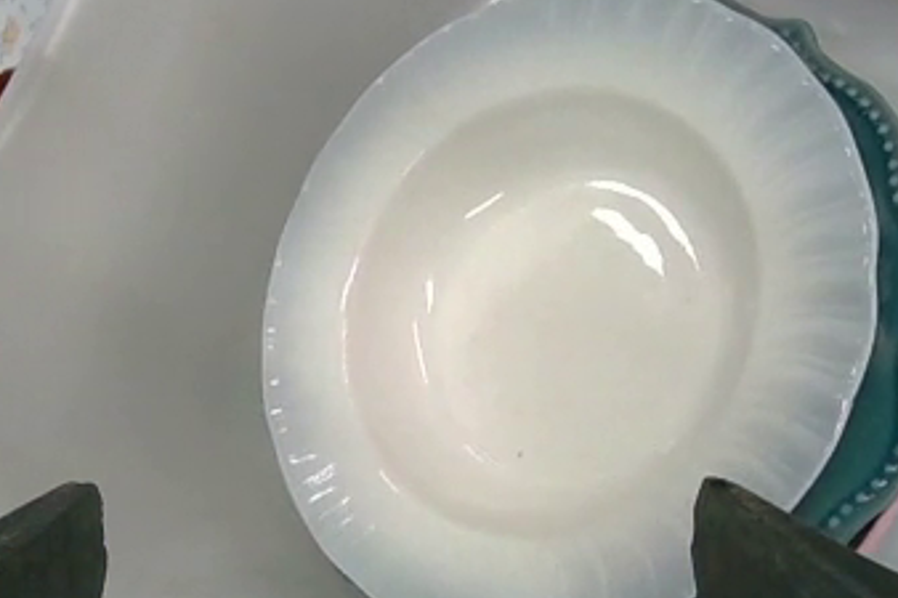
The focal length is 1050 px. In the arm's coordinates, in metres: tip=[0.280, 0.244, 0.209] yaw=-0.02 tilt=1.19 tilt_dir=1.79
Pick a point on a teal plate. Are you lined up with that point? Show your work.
Teal plate: pixel (875, 455)
Spot straight below the gripper: (660, 561)
Offset right in the picture ≈ 0.048 m
Offset up in the picture ≈ 0.023 m
Picture right, in the arm's axes = (cos(yaw), sin(yaw)) = (cos(-0.02), sin(-0.02)) = (1.000, -0.020)
Picture up, in the arm's axes = (-sin(yaw), cos(yaw)) = (0.020, 1.000)
Move = offset right × picture right + offset up × picture up = 0.048 × (1.000, -0.020) + 0.023 × (0.020, 1.000) = (0.048, 0.022) m
New position = tip + move = (0.280, 0.244) + (0.048, 0.022) = (0.328, 0.266) m
Distance to move = √(0.048² + 0.022²) = 0.053 m
Lined up (within 0.02 m)? 0.053 ≥ 0.02, so no
